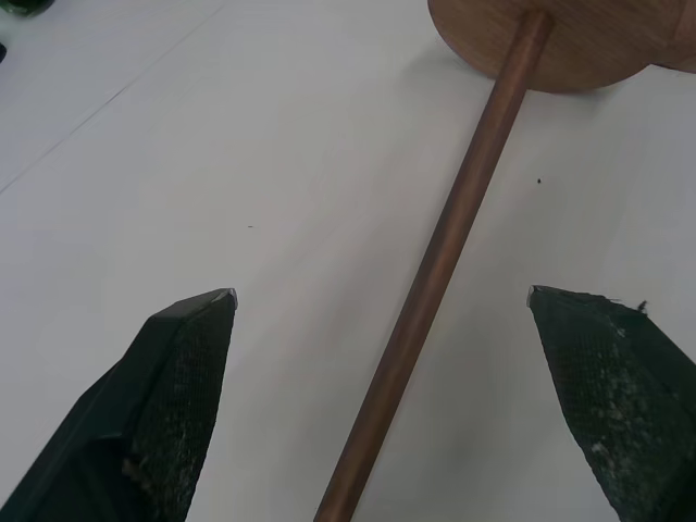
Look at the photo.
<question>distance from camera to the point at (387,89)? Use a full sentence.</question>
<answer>The range from the camera to the point at (387,89) is 21.6 cm.</answer>
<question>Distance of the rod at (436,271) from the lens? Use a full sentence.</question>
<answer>The z-distance from the camera to the rod at (436,271) is 14.2 cm.</answer>
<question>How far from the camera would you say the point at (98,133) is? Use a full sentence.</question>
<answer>The depth of the point at (98,133) is 27.2 cm.</answer>
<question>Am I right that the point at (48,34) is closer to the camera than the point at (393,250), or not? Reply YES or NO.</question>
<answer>NO.</answer>
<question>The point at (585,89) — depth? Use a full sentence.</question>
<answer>From the viewpoint of this photo, the point at (585,89) is 18.5 cm away.</answer>
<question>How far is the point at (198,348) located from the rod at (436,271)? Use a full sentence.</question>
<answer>The rod at (436,271) lies at a distance from the point at (198,348) of about 8.6 cm.</answer>
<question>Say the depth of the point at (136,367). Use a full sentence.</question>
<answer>Judging by eye, the point at (136,367) is 6.5 cm from the camera.</answer>
